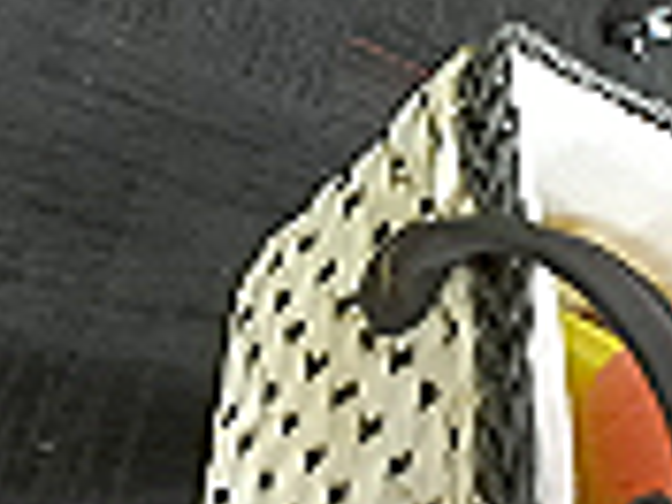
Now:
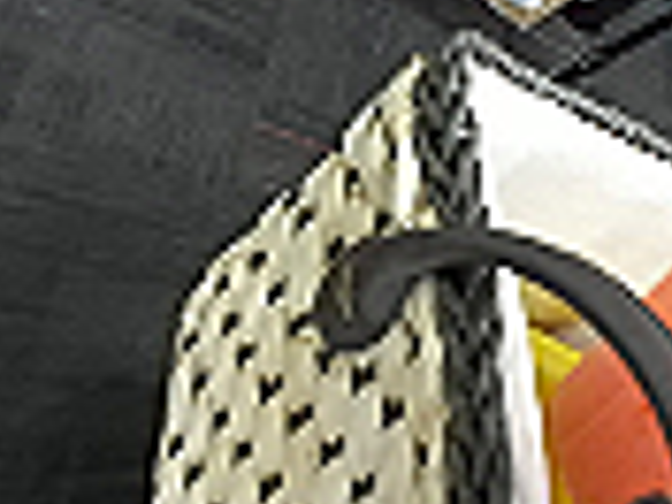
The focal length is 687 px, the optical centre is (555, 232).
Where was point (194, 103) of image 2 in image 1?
[286, 7]
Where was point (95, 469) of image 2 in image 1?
[167, 403]
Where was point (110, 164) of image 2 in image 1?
[195, 68]
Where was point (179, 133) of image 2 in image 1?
[269, 40]
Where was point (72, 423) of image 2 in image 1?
[145, 352]
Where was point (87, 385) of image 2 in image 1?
[162, 311]
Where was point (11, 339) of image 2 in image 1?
[84, 255]
